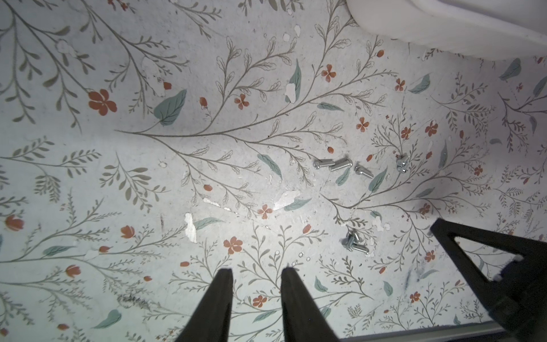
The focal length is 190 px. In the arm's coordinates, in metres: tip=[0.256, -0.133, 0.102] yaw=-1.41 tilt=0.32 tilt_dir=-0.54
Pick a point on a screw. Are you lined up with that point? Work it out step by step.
Screw: at (344, 163)
Where the gripper would land: (239, 201)
Gap right in the image ≈ 0.109 m
Gap up in the image ≈ 0.032 m
Image right, in the arm's axes = (cos(yaw), sin(yaw)) = (cos(-1.41), sin(-1.41)) = (0.160, -0.987)
Image up, in the arm's axes = (-sin(yaw), cos(yaw)) = (0.987, 0.160)
Move = gap right × image right + gap up × image up = 0.109 × (0.160, -0.987) + 0.032 × (0.987, 0.160) = (0.049, -0.102) m
Goal = tip + move = (0.256, -0.133) + (0.049, -0.102) = (0.305, -0.235) m
Distance to move = √(0.049² + (-0.102)²) = 0.113 m
Lined up (within 0.02 m)? 0.113 ≥ 0.02, so no
